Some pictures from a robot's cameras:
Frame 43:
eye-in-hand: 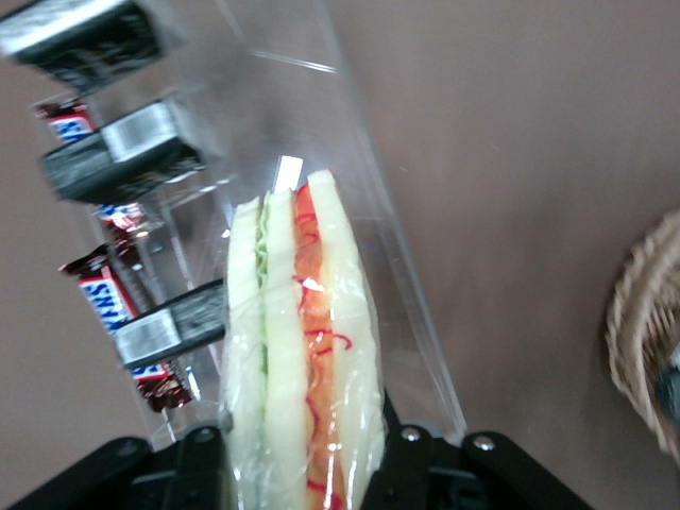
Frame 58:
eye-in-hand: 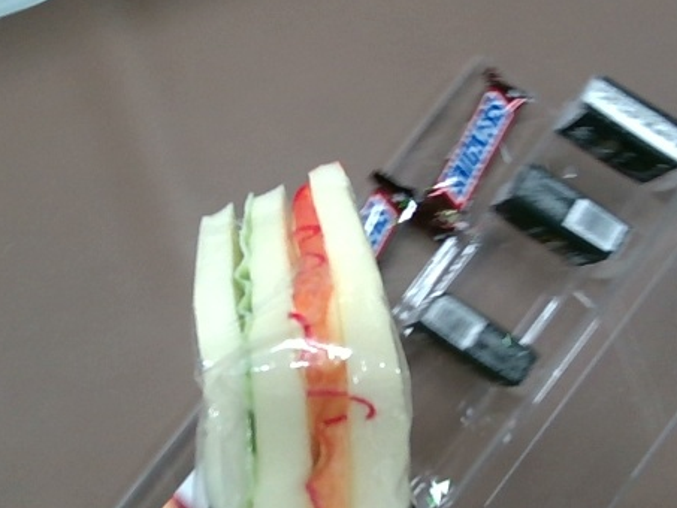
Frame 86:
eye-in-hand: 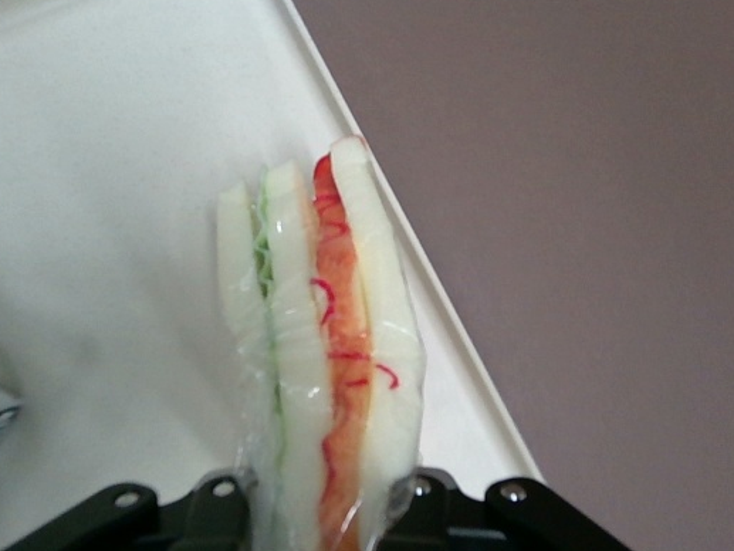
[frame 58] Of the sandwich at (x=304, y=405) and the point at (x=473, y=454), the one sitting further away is the point at (x=473, y=454).
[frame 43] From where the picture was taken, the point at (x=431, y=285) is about 33.5 cm away.
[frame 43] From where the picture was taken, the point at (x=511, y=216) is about 32.6 cm away.
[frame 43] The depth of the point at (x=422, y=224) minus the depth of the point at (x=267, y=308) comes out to 21.1 cm.
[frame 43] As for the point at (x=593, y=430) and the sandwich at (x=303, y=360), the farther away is the point at (x=593, y=430).
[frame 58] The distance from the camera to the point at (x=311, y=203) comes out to 14.6 cm.
